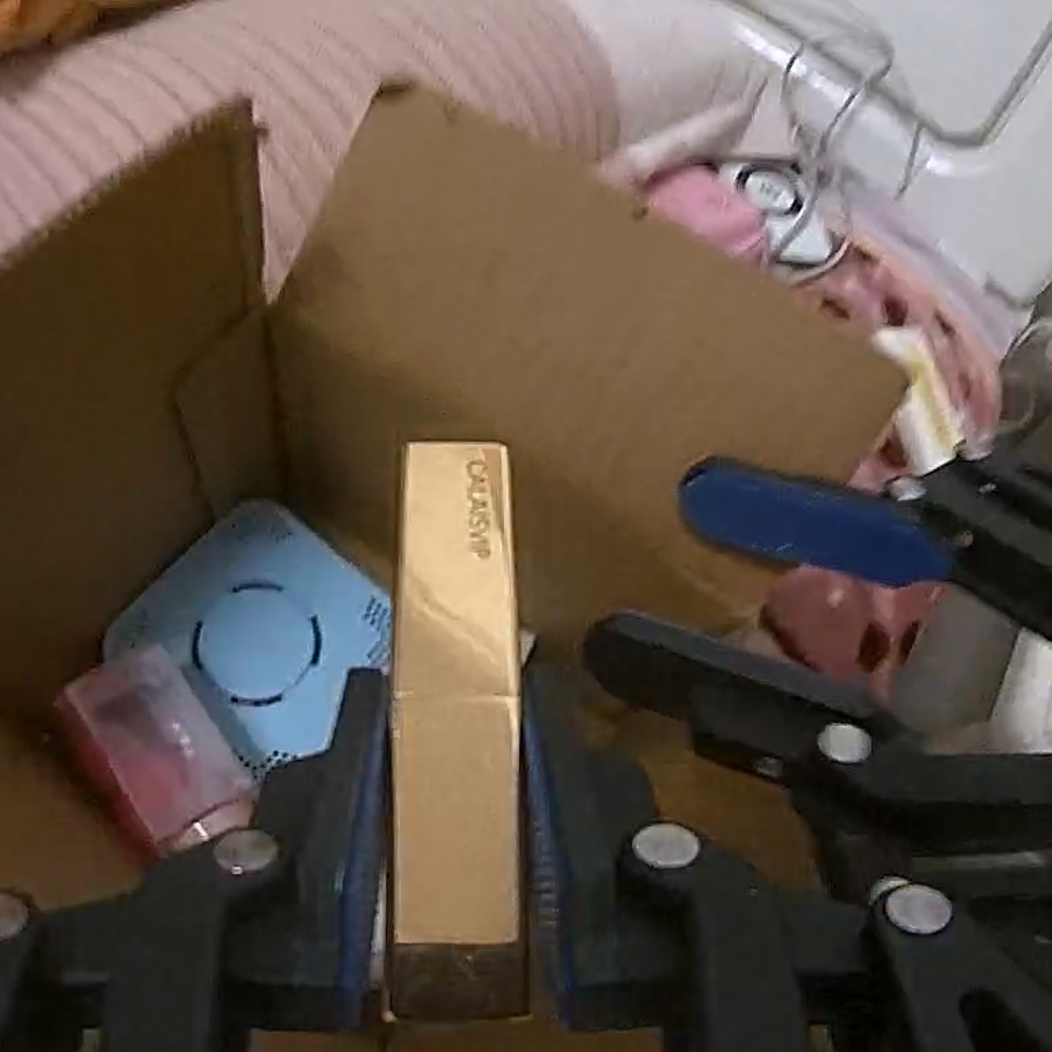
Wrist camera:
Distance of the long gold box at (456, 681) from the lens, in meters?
Approximately 0.109 m.
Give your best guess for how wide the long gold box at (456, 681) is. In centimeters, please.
It's about 1.7 cm across.
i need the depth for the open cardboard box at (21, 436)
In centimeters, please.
Its depth is about 16.0 cm.
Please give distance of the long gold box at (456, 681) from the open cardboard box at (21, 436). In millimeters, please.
About 111 mm.
